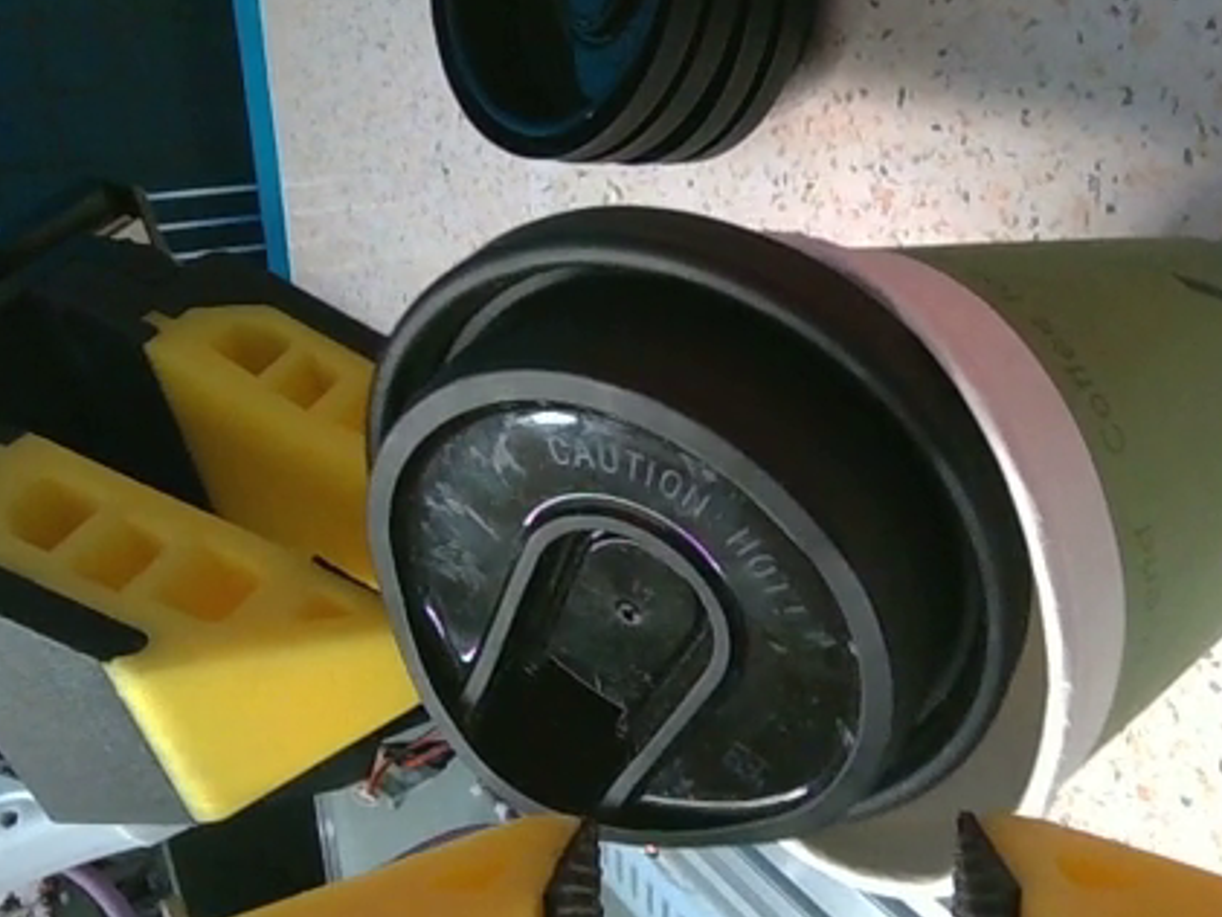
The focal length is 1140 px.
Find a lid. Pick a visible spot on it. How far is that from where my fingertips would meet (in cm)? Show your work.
Where the fingertips would meet: at (775, 869), depth ≈ 9.3 cm
Lid: at (692, 593), depth ≈ 12.3 cm
Ahead = object depth - fingertip depth = 12.3 - 9.3 = 3.0 cm
Right of the fingertips ≈ -0.9 cm
Down from the fingertips ≈ -1.9 cm
Total distance = sqrt(ahead^2 + right^2 + down^2) = sqrt(3.0^2 + (-0.9)^2 + (-1.9)^2) = 3.7 cm
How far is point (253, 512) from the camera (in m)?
0.177
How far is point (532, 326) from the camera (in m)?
0.121
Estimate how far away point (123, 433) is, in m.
0.182
